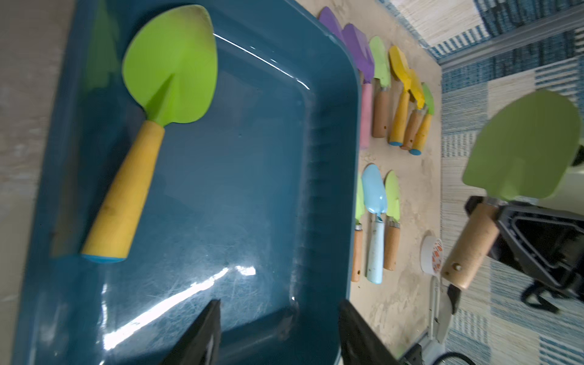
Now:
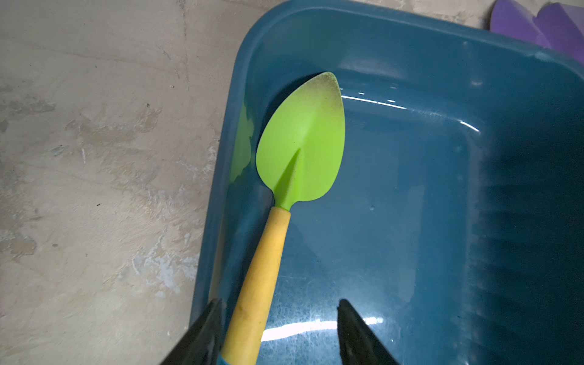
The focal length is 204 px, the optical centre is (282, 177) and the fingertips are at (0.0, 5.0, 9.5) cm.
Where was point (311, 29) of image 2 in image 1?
out of view
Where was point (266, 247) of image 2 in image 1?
[138, 154]
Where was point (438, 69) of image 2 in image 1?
[284, 32]
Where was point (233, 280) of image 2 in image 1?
[93, 192]
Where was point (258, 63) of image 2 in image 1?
out of view
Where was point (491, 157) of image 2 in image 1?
[316, 110]
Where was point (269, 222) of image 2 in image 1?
[141, 133]
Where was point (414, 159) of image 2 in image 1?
[271, 102]
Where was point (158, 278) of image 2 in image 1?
out of view
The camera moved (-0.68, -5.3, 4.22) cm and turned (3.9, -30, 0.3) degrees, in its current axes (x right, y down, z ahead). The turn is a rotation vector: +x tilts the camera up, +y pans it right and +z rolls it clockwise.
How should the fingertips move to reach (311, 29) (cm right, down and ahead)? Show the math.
Match in image 1: out of view, so can't triangulate
Estimated depth ≈ 13.1 cm
Right of the camera ≈ 1.9 cm
Down from the camera ≈ -8.9 cm
Offset = (right, down, depth) - fingertips = (1.9, -8.9, 13.1) - (0.0, 5.0, 9.5) = (1.9, -13.9, 3.6) cm
If I closed now, would that point be between the fingertips? no
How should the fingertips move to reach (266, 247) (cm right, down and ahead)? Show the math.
Match in image 1: (138, 154)
Lens distortion: small, but non-square pixels can throw off triangulation
Estimated depth ≈ 14.8 cm
Right of the camera ≈ -1.2 cm
Down from the camera ≈ 4.8 cm
Offset = (right, down, depth) - fingertips = (-1.2, 4.8, 14.8) - (0.0, 5.0, 9.5) = (-1.2, -0.2, 5.3) cm
If I closed now, would that point be between the fingertips? no
